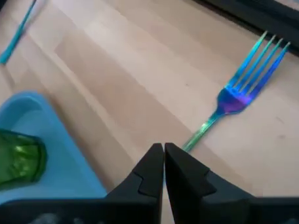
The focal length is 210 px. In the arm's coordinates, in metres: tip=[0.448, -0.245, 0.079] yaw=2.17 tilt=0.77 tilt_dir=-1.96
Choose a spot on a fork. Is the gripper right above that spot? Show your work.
Fork: pixel (246, 78)
Spot straight below the gripper: (204, 162)
Gap right in the picture ≈ 0.040 m
Gap up in the picture ≈ 0.065 m
Picture right, in the arm's axes = (cos(yaw), sin(yaw)) = (cos(2.17), sin(2.17)) = (-0.564, 0.826)
Picture up, in the arm's axes = (-sin(yaw), cos(yaw)) = (-0.826, -0.564)
Move = gap right × picture right + gap up × picture up = 0.040 × (-0.564, 0.826) + 0.065 × (-0.826, -0.564) = (-0.076, -0.004) m
Target = tip + move = (0.448, -0.245) + (-0.076, -0.004) = (0.372, -0.249) m
Length of the move = √((-0.076)² + (-0.004)²) = 0.076 m
Lined up (within 0.02 m)? 0.076 ≥ 0.02, so no
